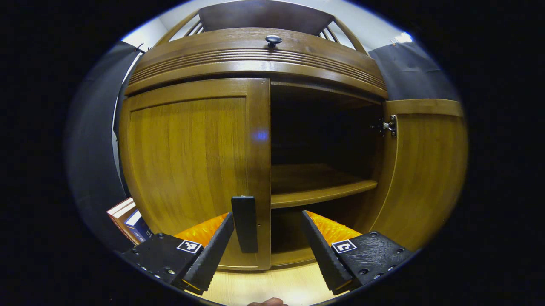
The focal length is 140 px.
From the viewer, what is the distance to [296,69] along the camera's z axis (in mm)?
159

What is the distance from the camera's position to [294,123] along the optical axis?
1.764 ft

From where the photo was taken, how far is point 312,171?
0.394 meters

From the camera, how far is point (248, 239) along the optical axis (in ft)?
0.590

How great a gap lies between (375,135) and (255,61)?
306 mm

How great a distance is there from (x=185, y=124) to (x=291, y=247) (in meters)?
0.473

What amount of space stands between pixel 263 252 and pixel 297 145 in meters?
0.457

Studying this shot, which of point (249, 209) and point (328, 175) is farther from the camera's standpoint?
point (328, 175)

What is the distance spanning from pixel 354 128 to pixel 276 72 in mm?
289

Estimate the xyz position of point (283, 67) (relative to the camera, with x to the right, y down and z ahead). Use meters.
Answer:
(0.017, -0.143, 0.156)

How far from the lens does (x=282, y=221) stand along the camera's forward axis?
488 mm

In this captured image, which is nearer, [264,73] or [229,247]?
[264,73]

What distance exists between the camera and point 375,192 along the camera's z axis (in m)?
0.256

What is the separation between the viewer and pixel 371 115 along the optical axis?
0.832 ft

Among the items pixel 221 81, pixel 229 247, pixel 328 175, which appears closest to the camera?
pixel 221 81

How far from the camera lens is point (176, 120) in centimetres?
14.8

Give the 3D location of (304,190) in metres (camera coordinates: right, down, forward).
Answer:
(0.063, 0.076, 0.246)

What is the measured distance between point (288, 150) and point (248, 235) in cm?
42.6

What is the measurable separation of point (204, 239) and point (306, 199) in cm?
17.1

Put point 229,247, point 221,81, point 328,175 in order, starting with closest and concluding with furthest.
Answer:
point 221,81 → point 229,247 → point 328,175

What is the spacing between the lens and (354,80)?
0.583 ft

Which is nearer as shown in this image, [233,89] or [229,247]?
[233,89]

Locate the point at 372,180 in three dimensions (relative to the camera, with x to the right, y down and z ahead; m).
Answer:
(0.249, 0.070, 0.262)
